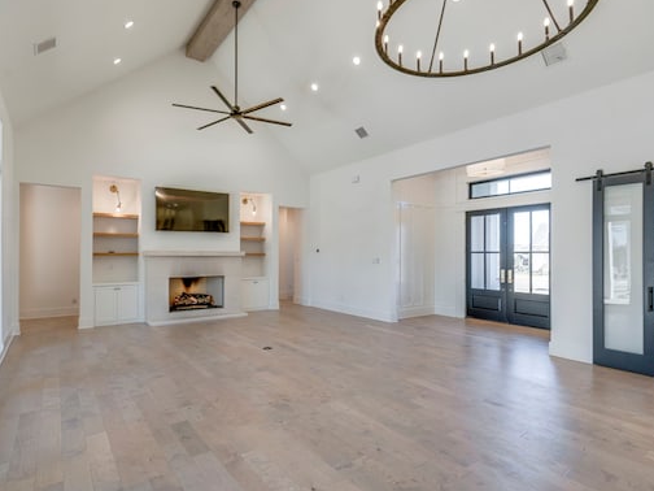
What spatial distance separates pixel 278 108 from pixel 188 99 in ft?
6.01

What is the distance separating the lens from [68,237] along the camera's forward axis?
24.9ft

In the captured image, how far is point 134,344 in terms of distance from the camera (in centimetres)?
539

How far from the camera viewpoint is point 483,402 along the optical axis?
137 inches

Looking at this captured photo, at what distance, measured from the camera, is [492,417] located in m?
3.16

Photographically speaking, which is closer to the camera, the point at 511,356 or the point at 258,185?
the point at 511,356

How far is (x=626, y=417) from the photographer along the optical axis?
3.22 m

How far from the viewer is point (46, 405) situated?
10.5 ft

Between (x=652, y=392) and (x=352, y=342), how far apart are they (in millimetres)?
3361

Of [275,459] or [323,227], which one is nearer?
[275,459]

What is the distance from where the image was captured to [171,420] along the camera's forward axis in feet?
9.76

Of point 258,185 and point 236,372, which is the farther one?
point 258,185

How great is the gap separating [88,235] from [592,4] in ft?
23.7

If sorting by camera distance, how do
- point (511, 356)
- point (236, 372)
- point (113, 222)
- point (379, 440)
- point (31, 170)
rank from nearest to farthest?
point (379, 440) → point (236, 372) → point (511, 356) → point (31, 170) → point (113, 222)

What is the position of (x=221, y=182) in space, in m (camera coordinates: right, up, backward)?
(-2.31, 1.36, -8.19)

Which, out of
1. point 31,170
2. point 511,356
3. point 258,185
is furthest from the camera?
point 258,185

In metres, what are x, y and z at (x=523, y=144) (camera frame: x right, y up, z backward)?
(2.71, 1.39, -5.42)

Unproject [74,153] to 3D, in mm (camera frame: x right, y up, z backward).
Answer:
(-4419, 1596, -6471)

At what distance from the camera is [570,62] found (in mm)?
4548

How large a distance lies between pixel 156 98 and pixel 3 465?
673 cm

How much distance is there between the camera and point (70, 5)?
378 centimetres

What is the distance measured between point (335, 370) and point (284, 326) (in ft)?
8.74

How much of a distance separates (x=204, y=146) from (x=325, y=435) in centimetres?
674
